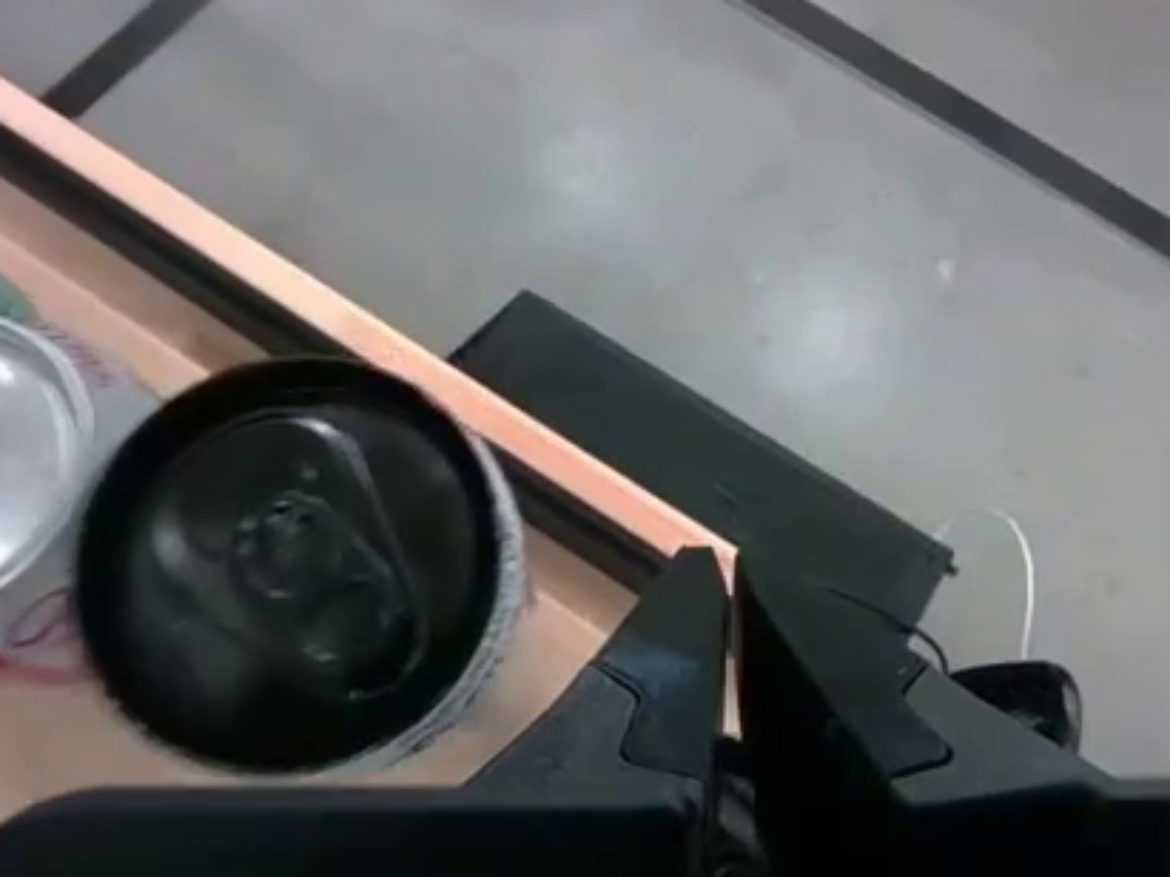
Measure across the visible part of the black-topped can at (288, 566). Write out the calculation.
Actual size ≈ 5.5 cm
Endpoints: (75, 585), (518, 546)
Size in the image = sqrt((518 - 75)^2 + (585 - 546)^2) = 445 px
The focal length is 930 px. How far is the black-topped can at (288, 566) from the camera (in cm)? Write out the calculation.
Distance = focal length * actual size / size in the image = 930 * 5.5 / 445 = 11.5 cm
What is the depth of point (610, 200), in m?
1.441
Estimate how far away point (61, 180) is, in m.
0.455
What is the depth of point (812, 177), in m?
1.479
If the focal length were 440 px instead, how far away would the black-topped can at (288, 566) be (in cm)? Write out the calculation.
Distance = focal length * actual size / size in the image = 440 * 5.5 / 445 = 5.4 cm
